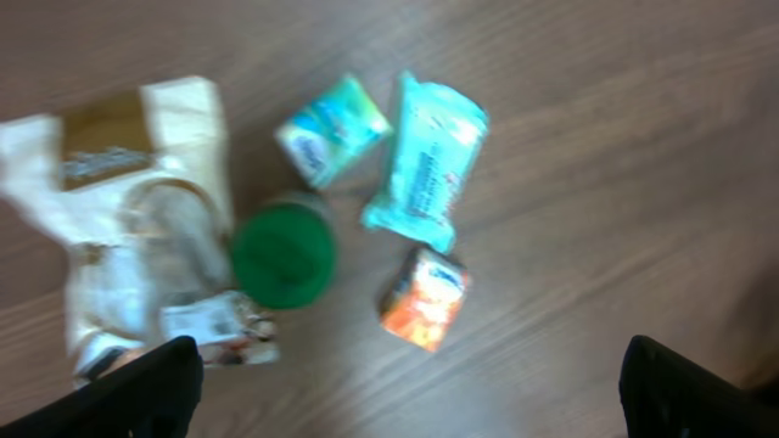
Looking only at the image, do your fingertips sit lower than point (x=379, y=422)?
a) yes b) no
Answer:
b
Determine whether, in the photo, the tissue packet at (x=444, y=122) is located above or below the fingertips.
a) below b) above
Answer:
b
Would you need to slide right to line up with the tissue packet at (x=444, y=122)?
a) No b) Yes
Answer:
b
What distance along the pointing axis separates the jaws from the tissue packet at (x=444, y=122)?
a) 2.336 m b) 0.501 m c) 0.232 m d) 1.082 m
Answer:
c
